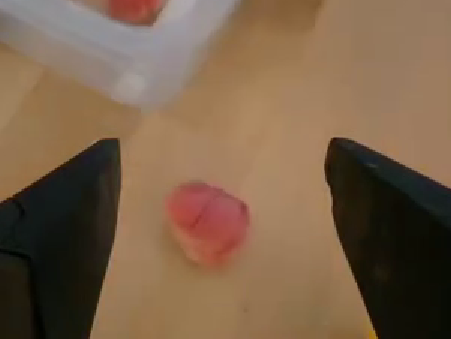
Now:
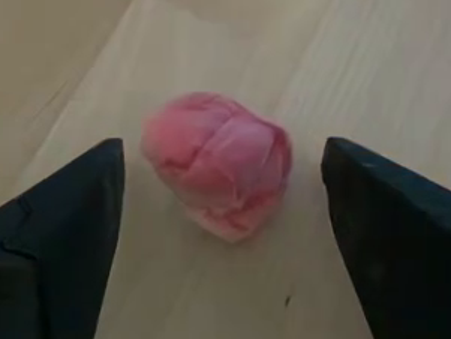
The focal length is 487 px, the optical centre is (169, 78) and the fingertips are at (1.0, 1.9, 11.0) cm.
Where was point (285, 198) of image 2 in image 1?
[245, 247]
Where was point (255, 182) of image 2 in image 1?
[230, 234]
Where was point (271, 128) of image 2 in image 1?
[239, 202]
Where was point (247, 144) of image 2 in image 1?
[226, 214]
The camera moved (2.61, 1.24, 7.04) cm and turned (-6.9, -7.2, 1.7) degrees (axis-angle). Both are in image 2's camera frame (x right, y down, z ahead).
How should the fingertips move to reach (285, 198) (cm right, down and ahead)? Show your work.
Match in image 1: (245, 247)
Lens distortion: small
Without the rotation = (245, 247) rotated by (6.9, 7.2, -1.7) degrees = (310, 184)
Shift in x = 310 - 285 = 25 px
Pixels from centre = 310 - 169 = 141 px
Depth = (focal length * move right - pixels from centre * move ahead) / shift = (487 * 2.61 - 141 * 7.04) / 25 = (1271.07 - 992.64) / 25 = 278.43 / 25 = 11.1 cm
Right of the camera = (x - centre x) * depth / focal length = (285 - 169) * 11.1 / 487 = 2.6 cm
Down from the camera = (y - centre y) * depth / focal length = (198 - 78) * 11.1 / 487 = 2.7 cm
From the fingertips = (right, down, depth) - fingertips = (2.6, 2.7, 11.1) - (1.0, 1.9, 11.0) = (1.6, 0.8, 0.1) cm
Would closing now pinch that exact spot? yes
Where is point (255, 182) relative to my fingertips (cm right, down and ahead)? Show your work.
Match in image 1: (230, 234)
Lens distortion: small
Without the rotation = (230, 234) rotated by (6.9, 7.2, -1.7) degrees = (294, 172)
Shift in x = 294 - 255 = 39 px
Pixels from centre = 294 - 169 = 125 px
Depth = (focal length * move right - pixels from centre * move ahead) / shift = (487 * 2.61 - 125 * 7.04) / 39 = (1271.07 - 880) / 39 = 391.07 / 39 = 10.0 cm
Right of the camera = (x - centre x) * depth / focal length = (255 - 169) * 10.0 / 487 = 1.8 cm
Down from the camera = (y - centre y) * depth / focal length = (182 - 78) * 10.0 / 487 = 2.1 cm
From the fingertips = (right, down, depth) - fingertips = (1.8, 2.1, 10.0) - (1.0, 1.9, 11.0) = (0.8, 0.2, -1.0) cm
Would closing now pinch that exact spot? yes
